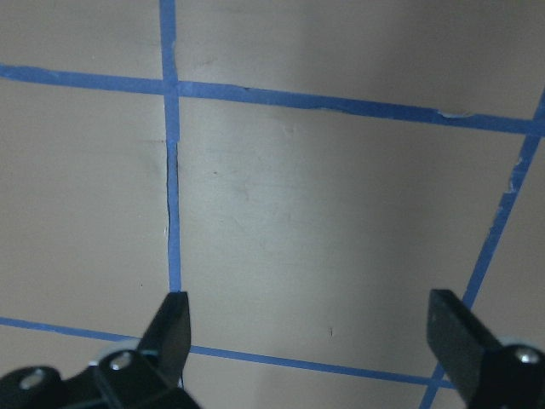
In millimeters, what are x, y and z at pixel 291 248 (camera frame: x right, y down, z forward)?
(10, 35, 311)

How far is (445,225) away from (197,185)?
0.605ft

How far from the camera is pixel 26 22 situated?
0.254m

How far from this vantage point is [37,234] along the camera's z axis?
0.328m

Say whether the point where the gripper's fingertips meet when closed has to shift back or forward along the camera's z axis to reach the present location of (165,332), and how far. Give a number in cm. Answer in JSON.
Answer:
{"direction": "back", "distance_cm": 4.4}

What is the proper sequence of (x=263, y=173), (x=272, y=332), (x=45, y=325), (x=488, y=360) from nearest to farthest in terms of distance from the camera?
(x=488, y=360) → (x=263, y=173) → (x=272, y=332) → (x=45, y=325)

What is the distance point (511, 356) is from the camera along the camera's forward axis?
0.325 feet

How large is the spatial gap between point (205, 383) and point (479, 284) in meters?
0.267

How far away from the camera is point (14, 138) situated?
29.1 cm

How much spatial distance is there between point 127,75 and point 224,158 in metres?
0.084

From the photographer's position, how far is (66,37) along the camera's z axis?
256mm

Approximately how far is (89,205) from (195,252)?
8.9 cm

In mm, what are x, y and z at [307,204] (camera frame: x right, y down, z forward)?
(21, 1, 293)

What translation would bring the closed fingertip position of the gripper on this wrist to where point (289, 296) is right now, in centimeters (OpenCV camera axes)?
(-0.3, 3.9, 17.3)

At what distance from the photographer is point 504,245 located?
0.962 feet

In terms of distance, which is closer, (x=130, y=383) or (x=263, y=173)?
(x=130, y=383)

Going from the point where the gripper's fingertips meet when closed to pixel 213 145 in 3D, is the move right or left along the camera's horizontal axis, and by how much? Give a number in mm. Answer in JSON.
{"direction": "left", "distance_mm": 58}

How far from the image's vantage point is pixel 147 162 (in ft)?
0.952

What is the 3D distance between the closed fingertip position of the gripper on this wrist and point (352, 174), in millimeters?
140

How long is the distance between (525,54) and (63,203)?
0.337 metres

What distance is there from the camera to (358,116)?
0.262m

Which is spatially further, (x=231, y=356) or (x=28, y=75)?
(x=231, y=356)

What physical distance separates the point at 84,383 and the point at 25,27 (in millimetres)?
252

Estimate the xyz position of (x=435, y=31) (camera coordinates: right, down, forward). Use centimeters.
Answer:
(9.3, -10.2, 23.6)

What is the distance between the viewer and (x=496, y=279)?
1.006 feet

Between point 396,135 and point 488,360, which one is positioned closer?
point 488,360

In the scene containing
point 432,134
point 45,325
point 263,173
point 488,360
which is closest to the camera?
point 488,360
